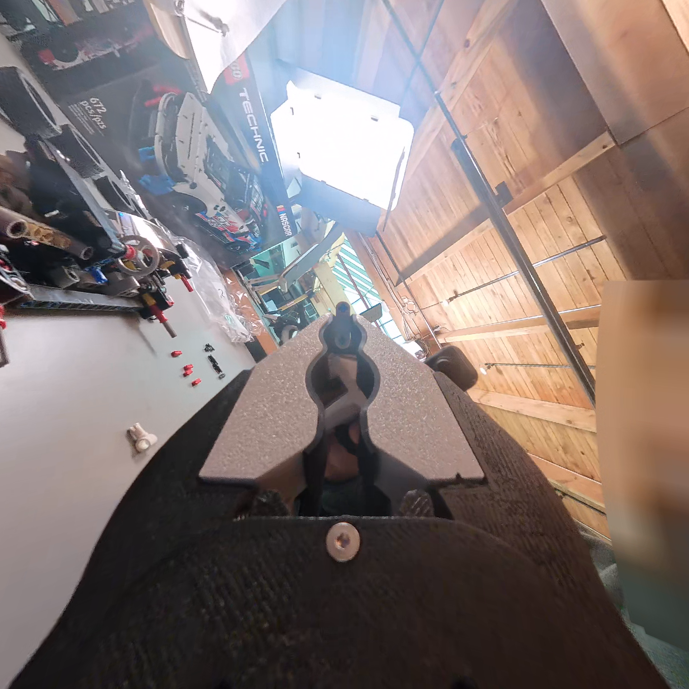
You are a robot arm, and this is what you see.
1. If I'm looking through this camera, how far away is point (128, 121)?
roughly 0.409 meters
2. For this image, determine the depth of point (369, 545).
roughly 0.050 meters
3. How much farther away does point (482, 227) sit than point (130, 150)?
roughly 2.590 meters
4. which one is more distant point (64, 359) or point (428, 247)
point (428, 247)
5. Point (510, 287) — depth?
roughly 3.490 meters
